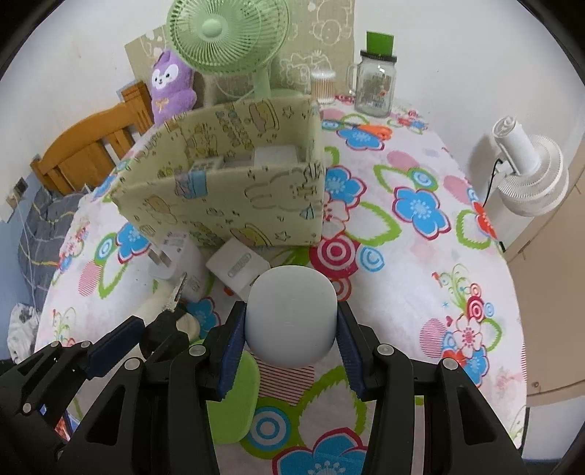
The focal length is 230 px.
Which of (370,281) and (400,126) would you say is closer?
(370,281)

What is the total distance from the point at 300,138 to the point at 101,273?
32.4cm

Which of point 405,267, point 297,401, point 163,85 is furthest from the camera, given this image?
point 163,85

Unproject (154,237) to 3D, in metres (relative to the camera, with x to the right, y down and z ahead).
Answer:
(-0.149, -0.014, 0.213)

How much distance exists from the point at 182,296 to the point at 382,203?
23.8 centimetres

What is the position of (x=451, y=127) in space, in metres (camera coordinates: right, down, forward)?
(0.481, -0.367, 0.470)

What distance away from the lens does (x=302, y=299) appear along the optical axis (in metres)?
0.109

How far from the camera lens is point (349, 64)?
1.282ft

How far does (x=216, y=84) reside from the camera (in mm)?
447

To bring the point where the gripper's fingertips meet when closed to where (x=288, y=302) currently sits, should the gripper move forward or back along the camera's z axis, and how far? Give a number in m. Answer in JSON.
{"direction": "back", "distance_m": 0.021}

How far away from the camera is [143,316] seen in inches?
7.25

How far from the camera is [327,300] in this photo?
0.108m

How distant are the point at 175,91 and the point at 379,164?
1.559 feet

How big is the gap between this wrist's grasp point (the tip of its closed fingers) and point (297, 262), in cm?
9.0

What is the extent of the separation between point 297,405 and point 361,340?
0.110m

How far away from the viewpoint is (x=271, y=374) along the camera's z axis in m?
0.162

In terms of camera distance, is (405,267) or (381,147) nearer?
(405,267)

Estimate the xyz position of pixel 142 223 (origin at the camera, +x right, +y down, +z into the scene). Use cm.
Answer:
(-15.2, -2.7, 19.3)

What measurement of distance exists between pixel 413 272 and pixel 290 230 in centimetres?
12.8

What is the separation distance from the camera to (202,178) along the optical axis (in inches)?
5.73

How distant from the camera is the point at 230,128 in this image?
25.2 centimetres

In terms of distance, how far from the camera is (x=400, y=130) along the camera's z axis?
13.68 inches

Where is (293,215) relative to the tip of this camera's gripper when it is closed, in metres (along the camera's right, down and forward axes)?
(0.001, -0.065, 0.049)

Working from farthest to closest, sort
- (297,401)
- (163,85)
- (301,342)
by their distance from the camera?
(163,85)
(297,401)
(301,342)

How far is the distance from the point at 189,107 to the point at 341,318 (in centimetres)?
56.6

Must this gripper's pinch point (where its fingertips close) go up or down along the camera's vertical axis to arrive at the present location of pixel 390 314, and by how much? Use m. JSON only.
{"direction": "down", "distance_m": 0.021}

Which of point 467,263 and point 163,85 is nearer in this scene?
point 467,263
